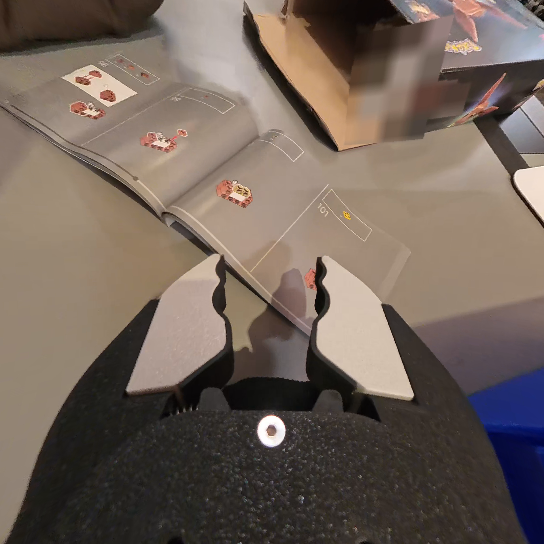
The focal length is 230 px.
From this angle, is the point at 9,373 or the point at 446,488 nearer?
the point at 446,488

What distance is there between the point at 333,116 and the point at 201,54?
0.171 m

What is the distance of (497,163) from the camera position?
0.301 meters

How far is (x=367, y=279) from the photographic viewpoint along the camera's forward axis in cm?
19.7

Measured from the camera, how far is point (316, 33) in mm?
330

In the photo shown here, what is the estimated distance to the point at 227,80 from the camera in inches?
10.17

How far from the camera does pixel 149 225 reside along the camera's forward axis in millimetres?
178

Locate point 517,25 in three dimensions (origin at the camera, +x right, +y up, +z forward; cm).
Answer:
(31.0, 31.1, 28.8)

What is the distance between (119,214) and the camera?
176 millimetres

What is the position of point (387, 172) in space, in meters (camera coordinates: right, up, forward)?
(0.128, 0.111, 0.254)

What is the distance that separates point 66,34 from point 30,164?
0.153 metres

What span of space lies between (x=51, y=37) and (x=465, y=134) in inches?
19.13

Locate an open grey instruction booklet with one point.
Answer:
(206, 165)

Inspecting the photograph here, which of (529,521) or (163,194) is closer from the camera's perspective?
(529,521)

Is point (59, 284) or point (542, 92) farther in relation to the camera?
point (542, 92)

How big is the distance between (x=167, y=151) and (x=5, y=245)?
0.125 metres

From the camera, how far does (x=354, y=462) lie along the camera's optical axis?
4.6 centimetres

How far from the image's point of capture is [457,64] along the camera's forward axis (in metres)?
0.215

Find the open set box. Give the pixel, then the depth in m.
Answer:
[482,67], 0.228 m
